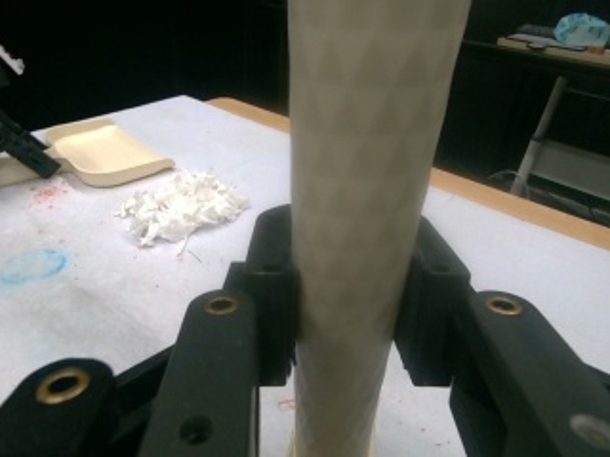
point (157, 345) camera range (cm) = 28.5
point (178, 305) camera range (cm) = 31.9
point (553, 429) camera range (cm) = 4.7
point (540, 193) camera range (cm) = 163.8
